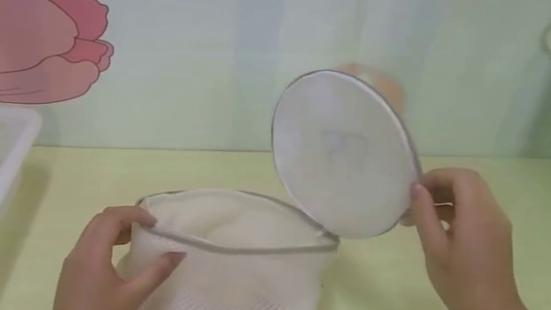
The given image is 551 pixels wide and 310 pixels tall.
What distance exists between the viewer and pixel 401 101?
26.76 inches

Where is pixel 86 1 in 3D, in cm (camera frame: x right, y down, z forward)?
(-21.4, -19.2, 53.7)

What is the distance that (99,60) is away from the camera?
0.59 metres

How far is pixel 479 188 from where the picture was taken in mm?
379

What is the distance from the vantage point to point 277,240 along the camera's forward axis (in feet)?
1.58

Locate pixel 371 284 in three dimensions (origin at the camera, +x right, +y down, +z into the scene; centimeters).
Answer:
(9.6, 14.5, 54.6)

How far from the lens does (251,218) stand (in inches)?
19.92

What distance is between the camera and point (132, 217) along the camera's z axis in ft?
1.30

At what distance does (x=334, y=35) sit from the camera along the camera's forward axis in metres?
0.61

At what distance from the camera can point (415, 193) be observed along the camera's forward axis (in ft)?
1.33

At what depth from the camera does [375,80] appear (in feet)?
2.15
